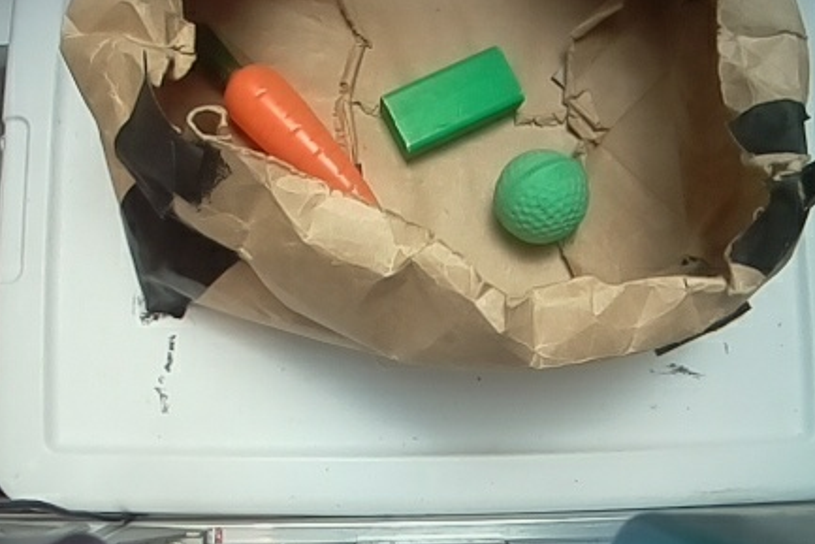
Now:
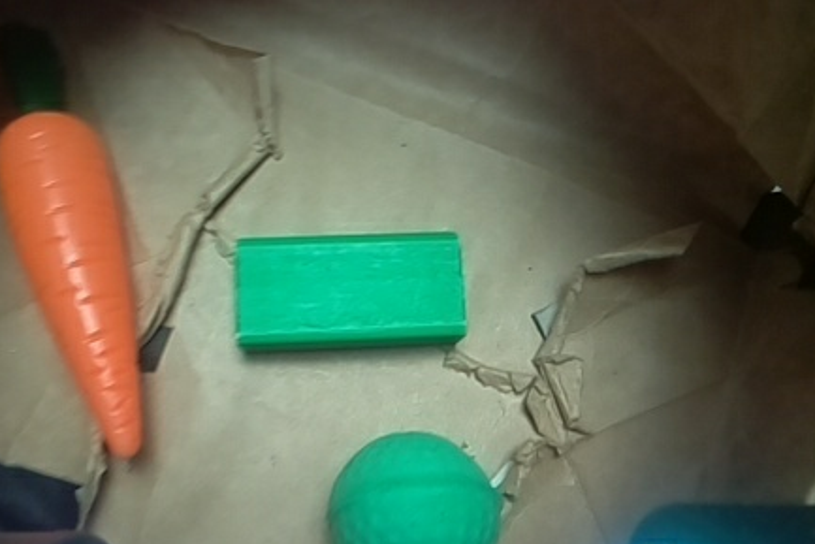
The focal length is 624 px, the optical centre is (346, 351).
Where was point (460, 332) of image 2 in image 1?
[521, 98]
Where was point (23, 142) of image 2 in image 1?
[245, 89]
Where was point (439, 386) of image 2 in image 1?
[518, 136]
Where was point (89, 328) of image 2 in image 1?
[334, 170]
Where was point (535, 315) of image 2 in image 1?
[553, 77]
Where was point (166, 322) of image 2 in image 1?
[356, 161]
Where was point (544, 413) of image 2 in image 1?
[580, 126]
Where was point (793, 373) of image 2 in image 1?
[704, 49]
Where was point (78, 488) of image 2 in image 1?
[355, 266]
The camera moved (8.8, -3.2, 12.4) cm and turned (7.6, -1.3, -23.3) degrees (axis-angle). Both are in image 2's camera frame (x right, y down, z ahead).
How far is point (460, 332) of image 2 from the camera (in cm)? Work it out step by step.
Match in image 1: (521, 98)
Lens distortion: small
Corrected for the turn = (521, 98) rotated by (-7.6, 1.3, 23.3) degrees = (597, 275)
Shift in x = 597 - 460 = 137 px
Pixels from centre = 597 - 346 = 251 px
Depth = (focal length · move right - pixels from centre · move ahead) / shift = (624 · 8.8 - 251 · 12.4) / 137 = (5491.2 - 3112.4) / 137 = 2378.8 / 137 = 17.4 cm
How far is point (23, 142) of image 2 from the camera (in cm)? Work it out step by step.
Match in image 1: (245, 89)
Lens distortion: too large to triangulate
Depth ≈ 15.7 cm
